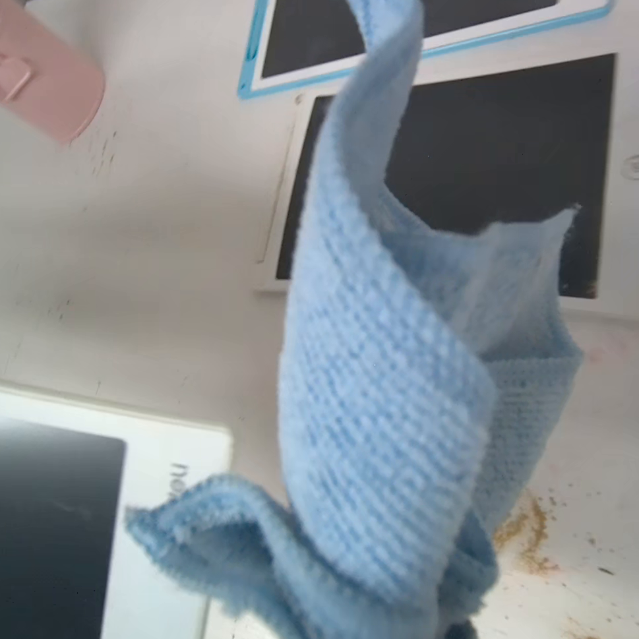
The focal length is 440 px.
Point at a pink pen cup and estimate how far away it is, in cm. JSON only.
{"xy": [12, 61], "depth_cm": 40.8}
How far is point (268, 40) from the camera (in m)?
0.391
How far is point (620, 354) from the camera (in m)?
0.223
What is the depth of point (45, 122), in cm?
46.5
